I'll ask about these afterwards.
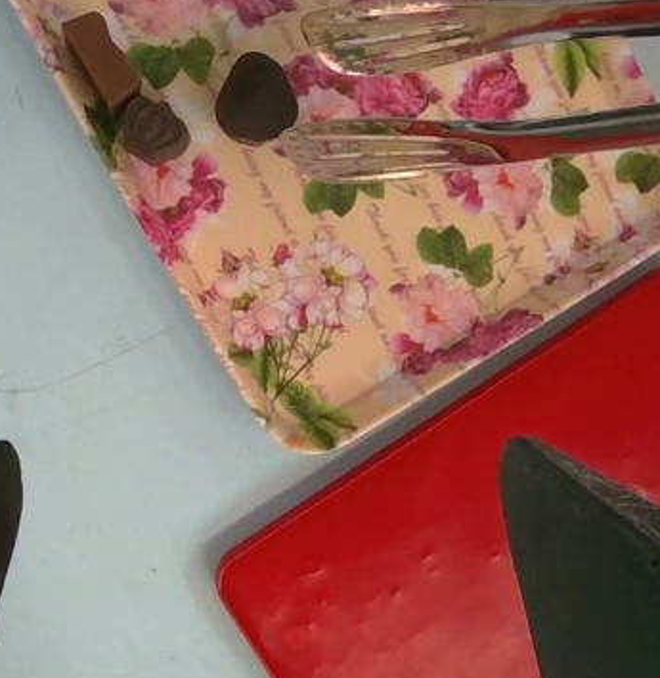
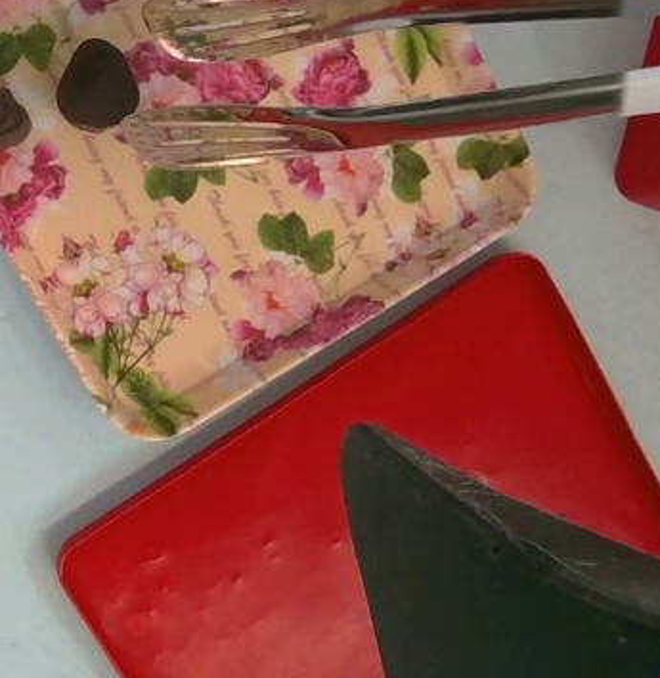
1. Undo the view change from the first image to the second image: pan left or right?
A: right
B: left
B: left
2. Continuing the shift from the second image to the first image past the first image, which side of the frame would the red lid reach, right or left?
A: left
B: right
B: right
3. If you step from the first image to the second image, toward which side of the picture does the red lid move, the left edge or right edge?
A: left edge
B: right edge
A: left edge
